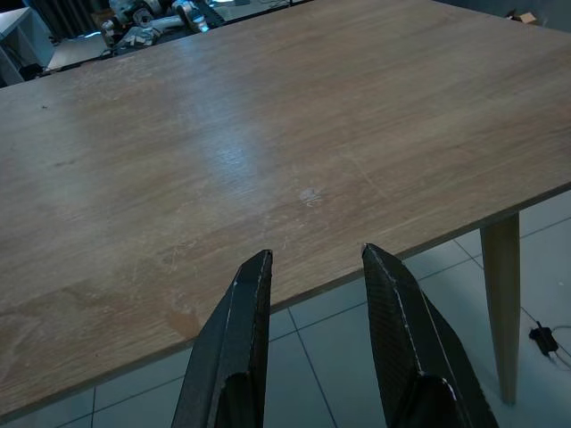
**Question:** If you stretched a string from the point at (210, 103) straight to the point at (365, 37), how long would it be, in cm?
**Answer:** 22.6

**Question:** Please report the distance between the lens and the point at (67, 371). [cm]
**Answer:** 17.6

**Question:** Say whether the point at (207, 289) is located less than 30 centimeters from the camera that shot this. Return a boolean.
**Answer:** true

